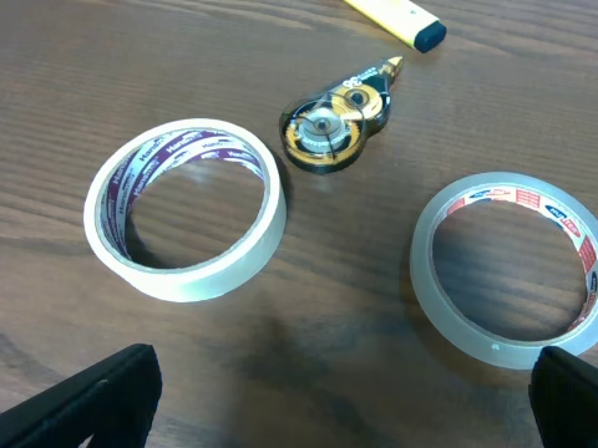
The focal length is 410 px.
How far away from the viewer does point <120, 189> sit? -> 21.2 centimetres
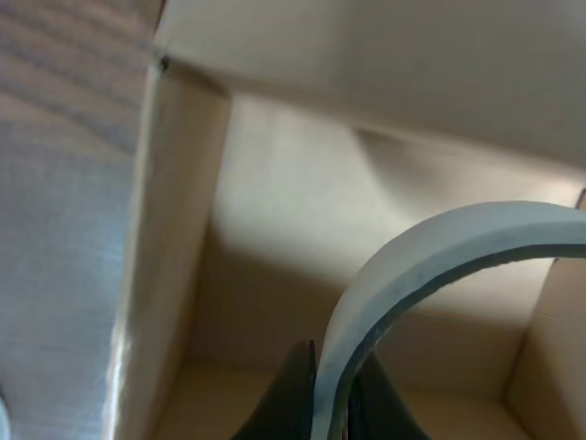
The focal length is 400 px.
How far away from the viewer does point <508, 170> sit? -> 18.9 centimetres
